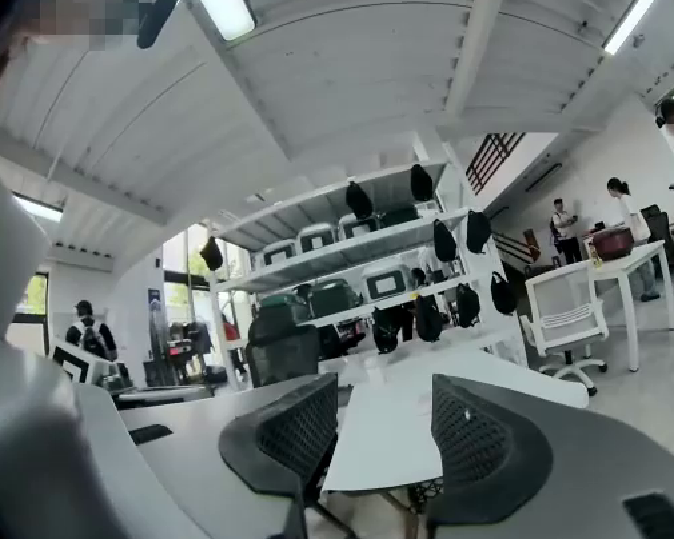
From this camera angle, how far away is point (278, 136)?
1.918m

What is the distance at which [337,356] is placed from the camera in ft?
6.702

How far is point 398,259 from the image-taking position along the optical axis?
4.141 feet

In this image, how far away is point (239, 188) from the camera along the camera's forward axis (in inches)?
89.83

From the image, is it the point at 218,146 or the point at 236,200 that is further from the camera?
the point at 236,200

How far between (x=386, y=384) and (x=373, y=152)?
2.204 m

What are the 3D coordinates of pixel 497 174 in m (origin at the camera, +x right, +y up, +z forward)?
(3.564, 2.294, 3.516)

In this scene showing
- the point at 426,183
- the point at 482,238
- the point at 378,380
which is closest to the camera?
the point at 378,380

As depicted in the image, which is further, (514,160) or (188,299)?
(188,299)

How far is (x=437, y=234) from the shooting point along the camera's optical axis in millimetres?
1107

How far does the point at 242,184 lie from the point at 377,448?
2.660 m

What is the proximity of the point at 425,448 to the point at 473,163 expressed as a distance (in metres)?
6.095

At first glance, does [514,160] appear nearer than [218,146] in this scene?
No

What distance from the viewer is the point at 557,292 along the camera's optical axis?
0.782 metres

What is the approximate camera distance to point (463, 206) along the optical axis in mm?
1283

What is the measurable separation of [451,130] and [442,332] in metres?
2.285

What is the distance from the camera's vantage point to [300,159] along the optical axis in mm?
2136

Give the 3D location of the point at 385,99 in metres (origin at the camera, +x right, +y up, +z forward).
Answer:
(0.415, 1.772, 1.714)

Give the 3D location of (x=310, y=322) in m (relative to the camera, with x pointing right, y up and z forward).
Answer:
(-0.169, -0.321, 1.228)

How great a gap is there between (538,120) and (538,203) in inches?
95.31

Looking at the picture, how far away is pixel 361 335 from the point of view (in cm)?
227.4

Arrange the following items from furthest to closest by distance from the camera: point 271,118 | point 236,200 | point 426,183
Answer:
point 236,200, point 271,118, point 426,183

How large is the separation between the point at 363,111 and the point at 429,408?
98.89 inches
